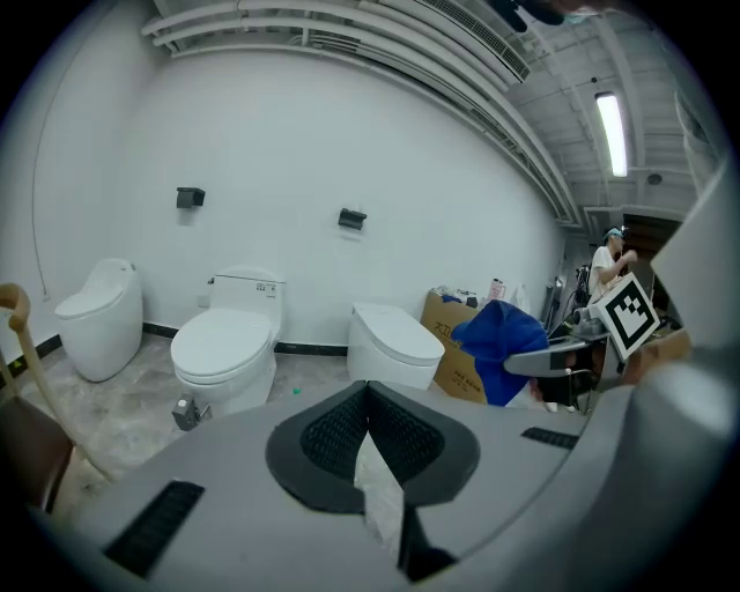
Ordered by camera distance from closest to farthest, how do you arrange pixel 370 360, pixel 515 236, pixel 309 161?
pixel 370 360, pixel 309 161, pixel 515 236

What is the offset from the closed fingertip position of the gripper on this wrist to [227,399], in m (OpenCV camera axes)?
(-0.516, 0.315, 0.367)

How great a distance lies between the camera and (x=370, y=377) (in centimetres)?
82.7

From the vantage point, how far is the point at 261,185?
3.055 feet

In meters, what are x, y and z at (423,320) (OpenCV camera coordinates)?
(0.512, 0.209, 1.542)

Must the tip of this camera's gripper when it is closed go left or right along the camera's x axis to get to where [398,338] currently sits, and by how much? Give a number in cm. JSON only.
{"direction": "right", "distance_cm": 13.6}

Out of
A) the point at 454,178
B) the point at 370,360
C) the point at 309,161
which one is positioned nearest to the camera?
the point at 370,360

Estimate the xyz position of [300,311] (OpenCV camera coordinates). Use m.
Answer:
(-0.495, 0.099, 1.228)

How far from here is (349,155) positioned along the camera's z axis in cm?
104.6

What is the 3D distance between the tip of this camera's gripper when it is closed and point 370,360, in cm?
76.0

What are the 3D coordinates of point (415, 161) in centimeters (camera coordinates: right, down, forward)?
(39.5, -112.9, 119.5)

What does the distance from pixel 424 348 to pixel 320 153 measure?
1.39 metres

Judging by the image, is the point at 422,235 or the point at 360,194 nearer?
the point at 360,194

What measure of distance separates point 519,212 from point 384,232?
6.733ft

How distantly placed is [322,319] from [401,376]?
2.594ft

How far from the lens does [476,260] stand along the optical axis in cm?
165.4

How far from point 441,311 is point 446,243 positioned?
64.0 centimetres

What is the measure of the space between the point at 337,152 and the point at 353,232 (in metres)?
0.61

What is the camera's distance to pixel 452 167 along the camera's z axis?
1.30 meters

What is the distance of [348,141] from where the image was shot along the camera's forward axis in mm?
1013

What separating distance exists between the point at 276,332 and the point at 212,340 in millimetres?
327

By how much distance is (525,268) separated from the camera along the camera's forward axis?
205.1 centimetres

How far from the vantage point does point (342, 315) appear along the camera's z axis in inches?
52.75

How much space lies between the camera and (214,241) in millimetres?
917

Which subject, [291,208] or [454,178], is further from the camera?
[454,178]

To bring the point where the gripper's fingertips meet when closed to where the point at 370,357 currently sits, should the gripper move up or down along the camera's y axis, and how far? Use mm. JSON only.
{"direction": "down", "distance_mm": 240}
